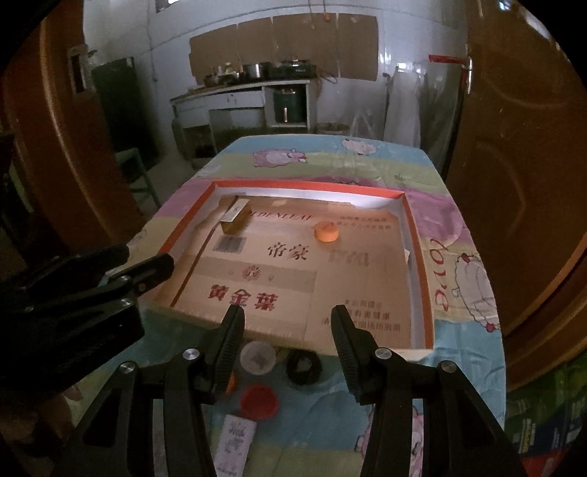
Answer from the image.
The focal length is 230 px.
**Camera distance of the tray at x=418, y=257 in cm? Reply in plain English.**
21.8 cm or so.

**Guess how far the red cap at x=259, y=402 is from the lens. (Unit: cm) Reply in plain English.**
The camera is 15.2 cm from the red cap at x=259, y=402.

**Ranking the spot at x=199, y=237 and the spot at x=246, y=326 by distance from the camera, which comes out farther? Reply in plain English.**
That would be the spot at x=199, y=237.

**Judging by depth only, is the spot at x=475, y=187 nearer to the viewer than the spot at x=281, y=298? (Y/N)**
N

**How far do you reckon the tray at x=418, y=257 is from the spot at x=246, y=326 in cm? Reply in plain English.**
That's roughly 19.3 cm.

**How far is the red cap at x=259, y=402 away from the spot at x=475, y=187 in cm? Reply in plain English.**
Just about 92.5 cm.

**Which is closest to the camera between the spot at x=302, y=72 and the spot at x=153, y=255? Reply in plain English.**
The spot at x=153, y=255 is in front.

